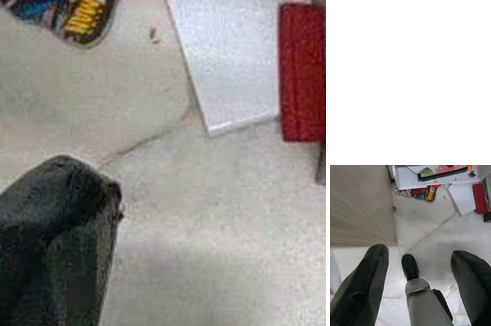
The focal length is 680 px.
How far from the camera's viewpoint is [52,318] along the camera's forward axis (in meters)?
0.080

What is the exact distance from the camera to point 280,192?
2.283 feet

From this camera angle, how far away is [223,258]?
27.36 inches

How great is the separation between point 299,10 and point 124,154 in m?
0.231

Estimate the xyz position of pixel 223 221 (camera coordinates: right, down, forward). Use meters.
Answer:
(0.063, 0.061, 0.698)

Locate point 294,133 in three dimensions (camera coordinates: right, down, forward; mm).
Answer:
(133, -30, 673)

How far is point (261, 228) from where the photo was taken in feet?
2.279

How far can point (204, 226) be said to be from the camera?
699 millimetres

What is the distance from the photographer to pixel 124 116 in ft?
2.339

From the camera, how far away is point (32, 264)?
0.074 meters

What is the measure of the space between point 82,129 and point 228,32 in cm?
17.8

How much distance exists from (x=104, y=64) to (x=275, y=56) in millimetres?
176

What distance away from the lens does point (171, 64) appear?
0.714 m

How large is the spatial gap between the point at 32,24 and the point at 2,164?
14.7 centimetres

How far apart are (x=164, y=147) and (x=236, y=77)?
0.339 feet

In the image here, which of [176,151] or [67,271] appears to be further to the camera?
[176,151]

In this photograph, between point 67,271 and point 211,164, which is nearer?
point 67,271

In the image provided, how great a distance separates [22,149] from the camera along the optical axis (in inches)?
28.18

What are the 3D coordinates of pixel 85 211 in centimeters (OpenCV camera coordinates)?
(-0.9, 0.6, 8.9)

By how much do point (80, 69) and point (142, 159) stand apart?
0.368ft
